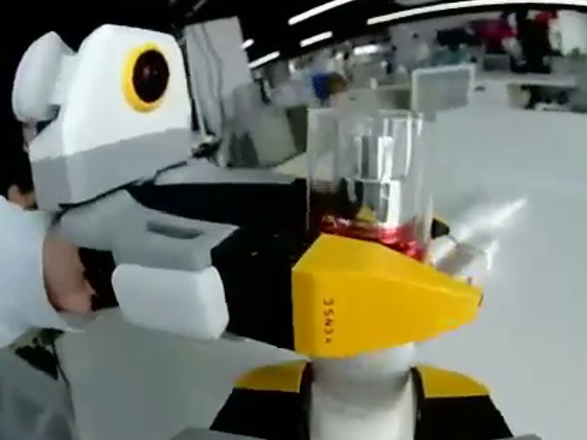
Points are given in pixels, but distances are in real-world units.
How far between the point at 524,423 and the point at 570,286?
0.128 meters

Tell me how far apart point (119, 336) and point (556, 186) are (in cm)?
60.2

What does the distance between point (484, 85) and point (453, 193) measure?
199.4 centimetres

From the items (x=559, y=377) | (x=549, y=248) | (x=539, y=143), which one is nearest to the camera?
(x=559, y=377)

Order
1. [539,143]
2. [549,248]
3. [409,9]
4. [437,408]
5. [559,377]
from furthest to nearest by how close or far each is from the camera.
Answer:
[409,9], [539,143], [549,248], [559,377], [437,408]

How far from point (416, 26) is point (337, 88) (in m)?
2.370

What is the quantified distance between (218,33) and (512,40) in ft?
14.540

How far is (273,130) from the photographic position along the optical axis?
3663mm

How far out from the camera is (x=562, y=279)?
167 mm

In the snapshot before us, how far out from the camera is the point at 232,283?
71mm

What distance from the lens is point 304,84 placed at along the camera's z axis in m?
3.013

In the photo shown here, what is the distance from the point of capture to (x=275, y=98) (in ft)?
11.335

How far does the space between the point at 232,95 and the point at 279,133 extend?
3.199 ft

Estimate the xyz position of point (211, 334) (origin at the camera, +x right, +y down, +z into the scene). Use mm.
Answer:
(-22, 28, 71)

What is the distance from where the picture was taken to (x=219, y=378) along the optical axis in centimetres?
21.7

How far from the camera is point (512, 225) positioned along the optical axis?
25.3cm

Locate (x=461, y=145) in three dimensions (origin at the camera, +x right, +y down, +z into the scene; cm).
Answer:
(32.9, -15.5, 51.7)

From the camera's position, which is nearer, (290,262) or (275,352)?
(290,262)

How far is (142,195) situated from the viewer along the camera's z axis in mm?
118

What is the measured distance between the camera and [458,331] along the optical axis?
0.583ft

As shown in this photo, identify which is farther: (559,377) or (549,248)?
(549,248)

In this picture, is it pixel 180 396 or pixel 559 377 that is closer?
pixel 559 377

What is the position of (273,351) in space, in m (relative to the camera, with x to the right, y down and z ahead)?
(-0.020, 0.105, 0.226)
